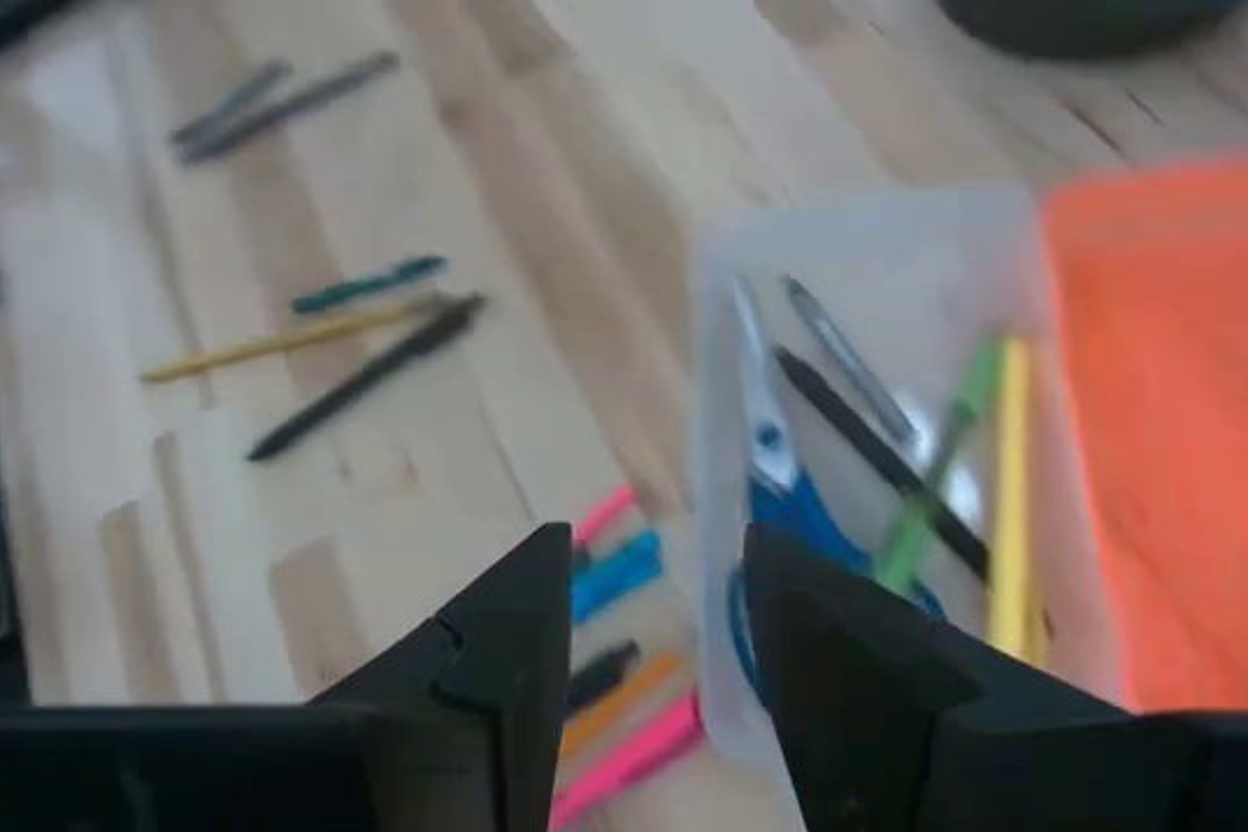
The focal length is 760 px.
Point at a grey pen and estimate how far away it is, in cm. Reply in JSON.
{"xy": [893, 419], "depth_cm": 30.5}
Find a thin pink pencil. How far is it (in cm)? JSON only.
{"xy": [670, 733], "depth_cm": 29.1}
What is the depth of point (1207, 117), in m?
0.317
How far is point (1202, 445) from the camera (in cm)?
27.9
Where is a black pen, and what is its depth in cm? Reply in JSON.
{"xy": [449, 324], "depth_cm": 37.6}
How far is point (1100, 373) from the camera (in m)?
0.296
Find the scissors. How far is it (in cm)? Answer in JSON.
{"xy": [789, 507], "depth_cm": 30.2}
